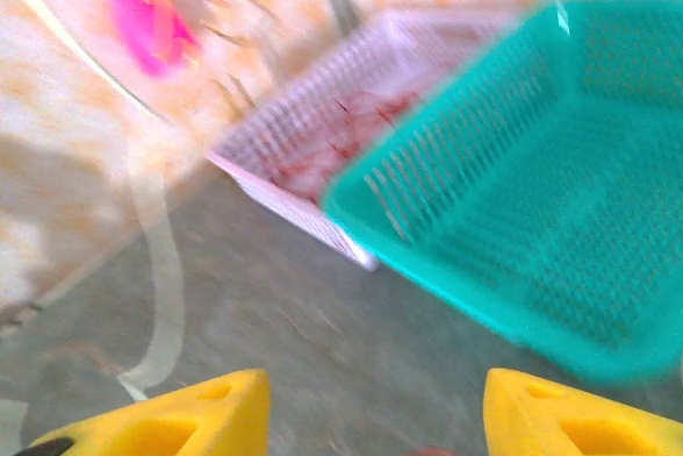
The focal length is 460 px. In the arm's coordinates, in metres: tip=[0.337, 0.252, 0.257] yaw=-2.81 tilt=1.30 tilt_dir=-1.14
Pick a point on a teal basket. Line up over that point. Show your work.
Teal basket: pixel (561, 194)
Spot straight below the gripper: below the picture
Offset right in the picture: about 0.105 m
Offset up in the picture: about 0.278 m
Picture right, in the arm's axes = (cos(yaw), sin(yaw)) = (cos(-2.81), sin(-2.81)) = (-0.946, -0.326)
Picture up, in the arm's axes = (-sin(yaw), cos(yaw)) = (0.326, -0.946)
Move = offset right * picture right + offset up * picture up = 0.105 * (-0.946, -0.326) + 0.278 * (0.326, -0.946) = (-0.009, -0.297) m
Target = tip + move = (0.337, 0.252) + (-0.009, -0.297) = (0.328, -0.045) m
Distance to move = sqrt((-0.009)^2 + (-0.297)^2) = 0.297 m
Lined up before moving (within 0.02 m)? 0.297 >= 0.02, so no
